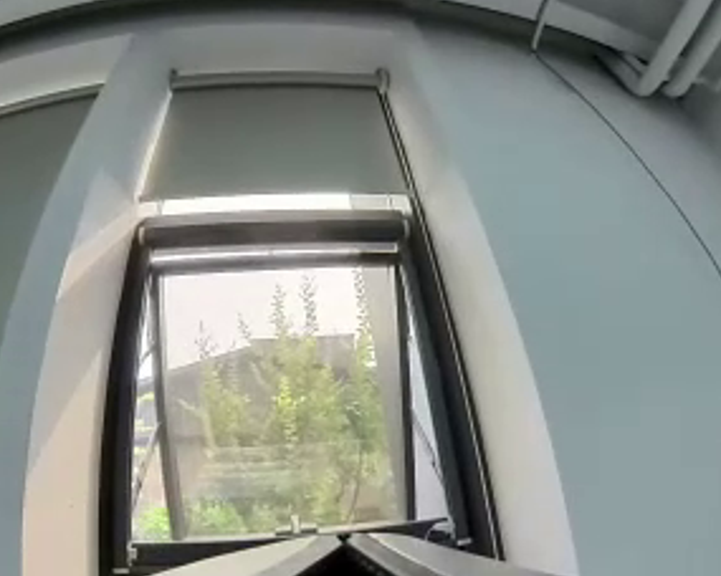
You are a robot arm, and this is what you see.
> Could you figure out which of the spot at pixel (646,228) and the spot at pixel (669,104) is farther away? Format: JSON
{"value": "spot at pixel (669,104)"}
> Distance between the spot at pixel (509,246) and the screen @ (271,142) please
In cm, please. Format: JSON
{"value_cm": 74.8}
